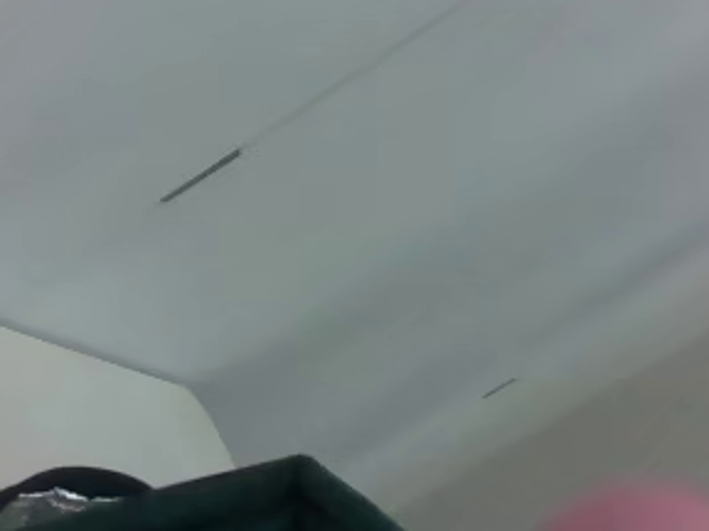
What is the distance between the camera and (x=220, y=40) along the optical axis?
55.5cm

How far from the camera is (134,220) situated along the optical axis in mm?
659

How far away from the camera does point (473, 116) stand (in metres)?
0.727

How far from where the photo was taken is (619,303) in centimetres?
119.5

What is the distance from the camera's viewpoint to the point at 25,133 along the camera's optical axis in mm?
551

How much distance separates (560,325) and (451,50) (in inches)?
21.79

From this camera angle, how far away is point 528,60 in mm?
699

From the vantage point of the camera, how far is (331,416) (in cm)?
111.8

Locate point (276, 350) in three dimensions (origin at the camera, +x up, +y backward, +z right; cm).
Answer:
(-5.2, -92.0, -4.8)

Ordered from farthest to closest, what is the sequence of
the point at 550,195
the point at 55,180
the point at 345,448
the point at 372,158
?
the point at 345,448, the point at 550,195, the point at 372,158, the point at 55,180

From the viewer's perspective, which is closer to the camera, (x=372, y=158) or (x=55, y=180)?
(x=55, y=180)

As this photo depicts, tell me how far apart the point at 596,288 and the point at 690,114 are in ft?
0.898

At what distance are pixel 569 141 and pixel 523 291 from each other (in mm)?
239

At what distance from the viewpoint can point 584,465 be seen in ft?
4.933

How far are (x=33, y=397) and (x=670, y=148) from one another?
0.423 metres

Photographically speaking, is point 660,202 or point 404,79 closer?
point 404,79

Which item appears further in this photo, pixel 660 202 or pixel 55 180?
pixel 660 202

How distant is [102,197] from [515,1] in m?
0.191

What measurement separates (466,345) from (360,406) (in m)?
0.093

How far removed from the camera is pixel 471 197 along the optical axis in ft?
2.722

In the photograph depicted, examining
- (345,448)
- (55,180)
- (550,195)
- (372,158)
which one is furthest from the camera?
(345,448)

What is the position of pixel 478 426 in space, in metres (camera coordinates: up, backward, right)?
(-0.148, -1.372, 0.114)

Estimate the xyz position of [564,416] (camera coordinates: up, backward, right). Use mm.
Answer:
(-151, -1500, 209)
